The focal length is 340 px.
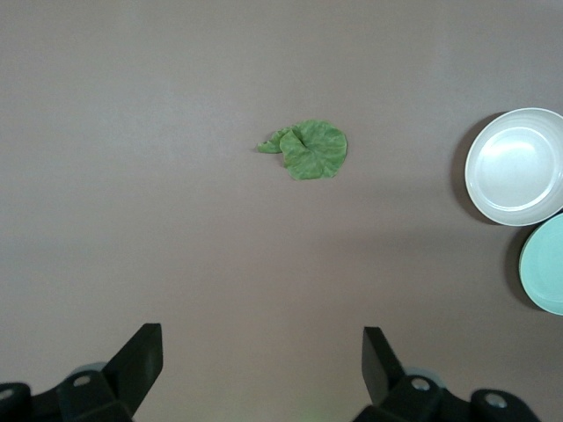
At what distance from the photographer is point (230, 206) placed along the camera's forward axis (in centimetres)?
61.4

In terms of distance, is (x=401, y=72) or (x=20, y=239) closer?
(x=401, y=72)

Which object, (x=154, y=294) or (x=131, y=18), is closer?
(x=131, y=18)

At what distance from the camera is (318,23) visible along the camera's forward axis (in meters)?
0.555

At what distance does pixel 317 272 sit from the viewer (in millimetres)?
634

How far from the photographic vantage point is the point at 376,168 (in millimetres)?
598

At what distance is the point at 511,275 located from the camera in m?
0.629

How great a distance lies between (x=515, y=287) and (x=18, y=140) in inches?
37.16

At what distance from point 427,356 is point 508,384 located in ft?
0.567

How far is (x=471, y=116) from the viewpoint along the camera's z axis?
1.896 ft

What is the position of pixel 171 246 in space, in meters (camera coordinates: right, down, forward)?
(-0.208, 0.059, 0.630)

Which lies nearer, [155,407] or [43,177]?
[43,177]

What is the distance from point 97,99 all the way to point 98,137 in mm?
64

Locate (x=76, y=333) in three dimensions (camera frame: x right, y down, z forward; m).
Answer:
(-0.408, 0.234, 0.665)

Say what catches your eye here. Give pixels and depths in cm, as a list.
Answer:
- beige-white plate (515, 166): 58.3 cm
- green lettuce leaf (310, 149): 58.9 cm
- pale mint-green plate (547, 264): 61.3 cm

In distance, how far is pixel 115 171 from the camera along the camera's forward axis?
605mm

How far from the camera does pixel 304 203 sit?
612 millimetres

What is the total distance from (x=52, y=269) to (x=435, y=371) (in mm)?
766
